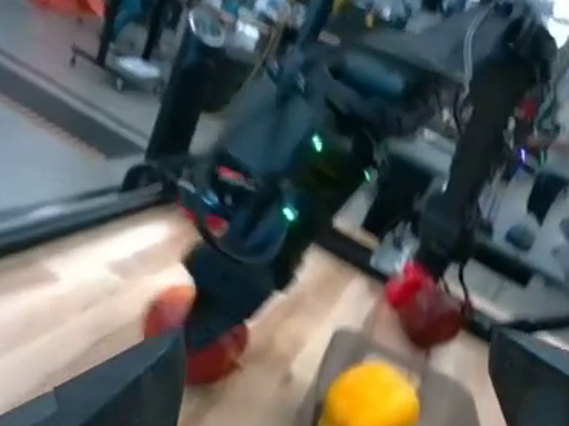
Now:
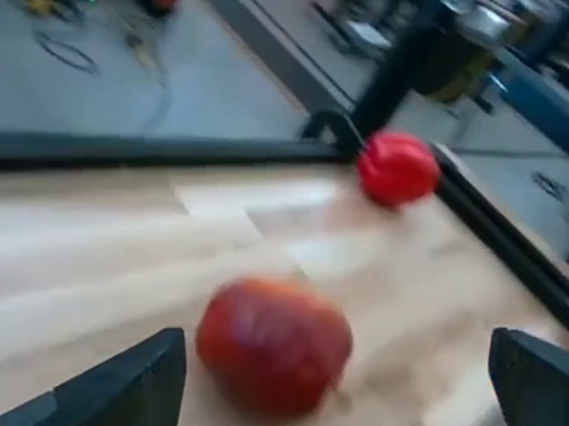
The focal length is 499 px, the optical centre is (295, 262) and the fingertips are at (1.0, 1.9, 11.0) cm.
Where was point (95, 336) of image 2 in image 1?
[32, 390]
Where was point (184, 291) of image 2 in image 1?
[88, 337]
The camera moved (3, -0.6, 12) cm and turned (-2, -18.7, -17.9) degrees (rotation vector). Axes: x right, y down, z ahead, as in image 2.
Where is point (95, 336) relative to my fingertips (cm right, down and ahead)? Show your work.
Match in image 1: (32, 390)
Lens distortion: small
With the camera's turn undone = (32, 390) rotated by (2, 18.7, 17.9) degrees = (194, 305)
Disparity in x = 194 − 95 = 99 px
Pixels from centre = 194 − 295 = -101 px
Depth = (focal length × move right − pixels from centre × move ahead) / disparity = (499 × 3 − (-101) × 12) / 99 = (1497 − (-1212)) / 99 = 2709 / 99 = 27.4 cm
Right of the camera = (x − centre x) × depth / focal length = (95 − 295) × 27.4 / 499 = -11.0 cm
Down from the camera = (y − centre y) × depth / focal length = (336 − 262) × 27.4 / 499 = 4.1 cm
From the fingertips = (right, down, depth) − fingertips = (-11.0, 4.1, 27.4) − (1.0, 1.9, 11.0) = (-12.0, 2.2, 16.4) cm
Between the fingers? no
